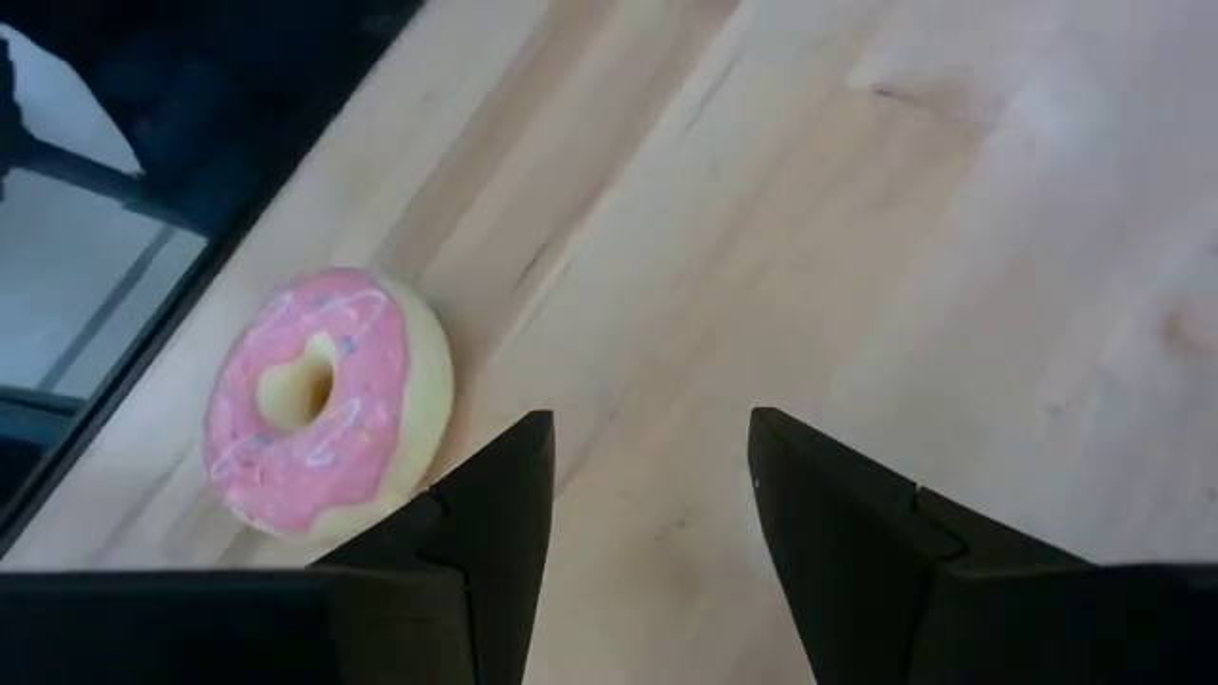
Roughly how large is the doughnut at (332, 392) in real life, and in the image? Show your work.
True span ≈ 8.3 cm
Edge pixels: (267, 532), (391, 284)
Span in the image = √((391 − 267)² + (532 − 284)²) = 277 px
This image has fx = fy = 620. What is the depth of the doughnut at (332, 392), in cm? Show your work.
Depth = focal length × true span / span in the image = 620 × 8.3 / 277 = 18.6 cm
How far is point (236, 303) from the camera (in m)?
0.26
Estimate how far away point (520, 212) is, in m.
0.22
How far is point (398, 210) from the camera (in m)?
0.24
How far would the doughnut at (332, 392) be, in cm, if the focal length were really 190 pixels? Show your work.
Depth = focal length × true span / span in the image = 190 × 8.3 / 277 = 5.7 cm
